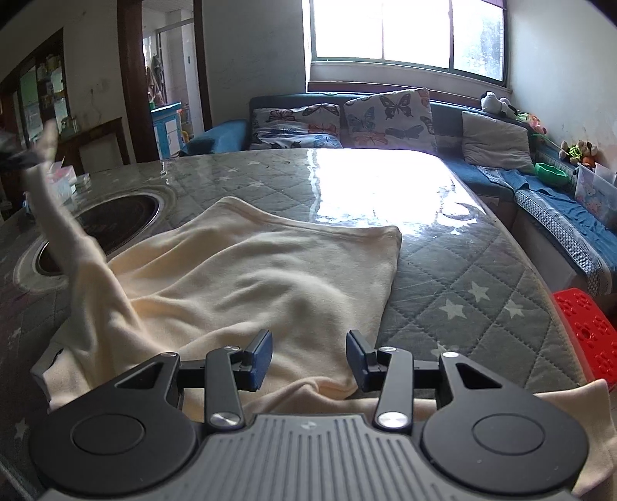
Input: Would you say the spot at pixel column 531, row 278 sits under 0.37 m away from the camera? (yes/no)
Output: yes
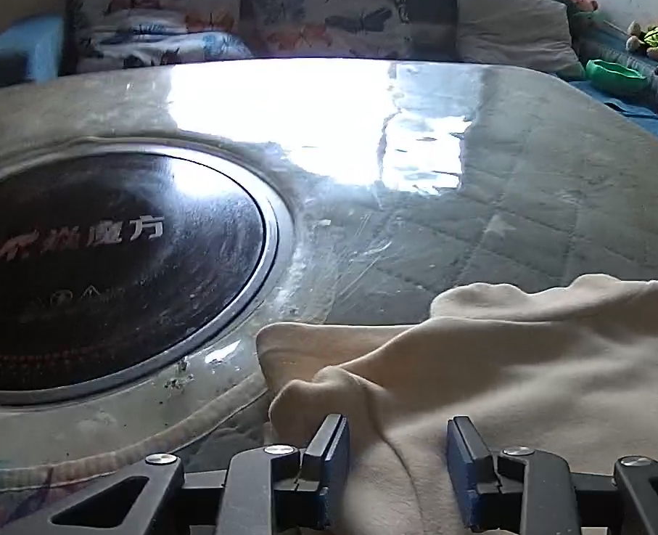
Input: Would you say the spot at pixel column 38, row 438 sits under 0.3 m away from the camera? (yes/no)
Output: yes
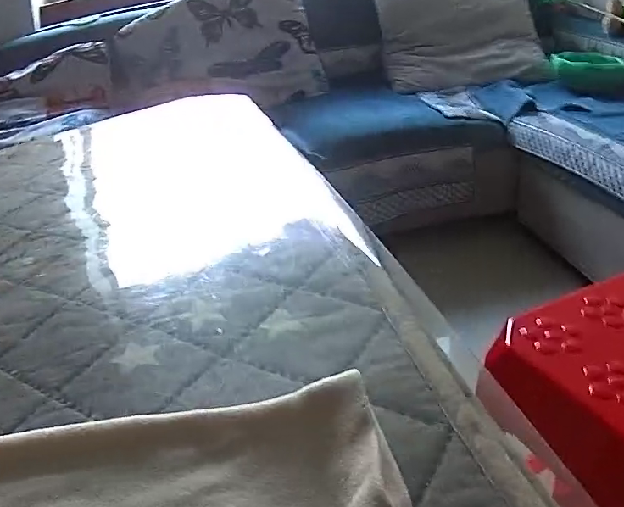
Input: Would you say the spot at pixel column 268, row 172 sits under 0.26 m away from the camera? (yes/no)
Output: no
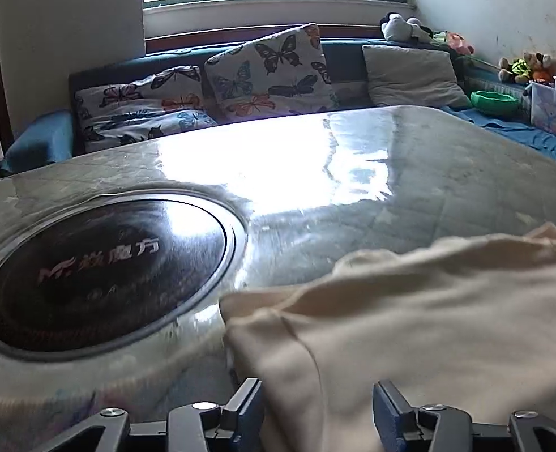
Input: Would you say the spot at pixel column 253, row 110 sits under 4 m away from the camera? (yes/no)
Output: yes
